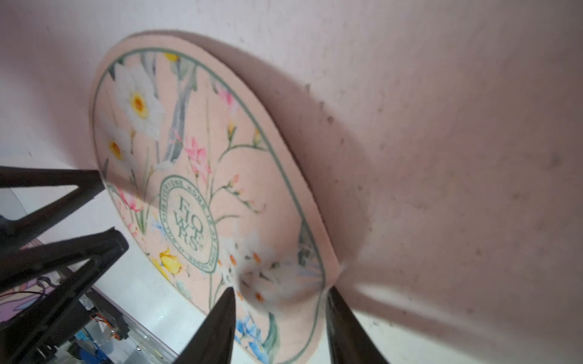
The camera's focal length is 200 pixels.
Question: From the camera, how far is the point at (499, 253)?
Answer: I'd say 60 mm.

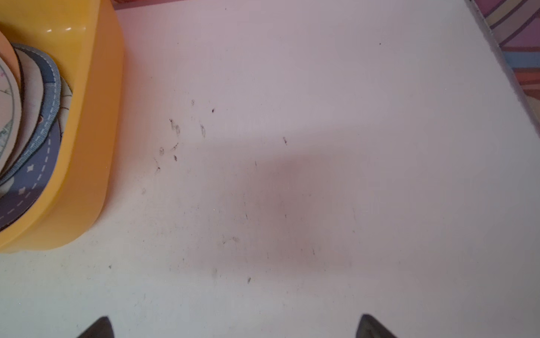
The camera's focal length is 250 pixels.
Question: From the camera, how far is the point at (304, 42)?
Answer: I'd say 277 mm.

